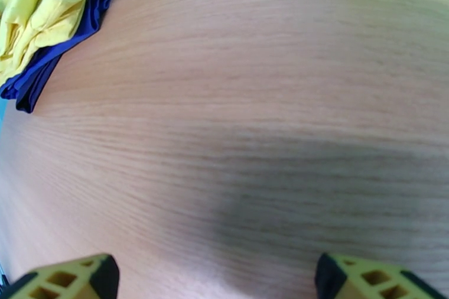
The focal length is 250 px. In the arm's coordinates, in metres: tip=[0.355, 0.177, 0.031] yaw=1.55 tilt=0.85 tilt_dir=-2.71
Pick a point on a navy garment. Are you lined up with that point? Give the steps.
Navy garment: pixel (24, 88)
Where the gripper would land if it went straight down: (243, 260)
Offset right in the image ≈ -0.327 m
Offset up in the image ≈ 0.185 m
Image right, in the arm's axes = (cos(yaw), sin(yaw)) = (cos(1.55), sin(1.55)) = (0.021, 1.000)
Image up, in the arm's axes = (-sin(yaw), cos(yaw)) = (-1.000, 0.021)
Move = offset right * image right + offset up * image up = -0.327 * (0.021, 1.000) + 0.185 * (-1.000, 0.021) = (-0.192, -0.323) m
Target = tip + move = (0.355, 0.177) + (-0.192, -0.323) = (0.163, -0.146) m
Length of the move = sqrt((-0.192)^2 + (-0.323)^2) = 0.376 m
Lined up (within 0.02 m)? 0.376 >= 0.02, so no
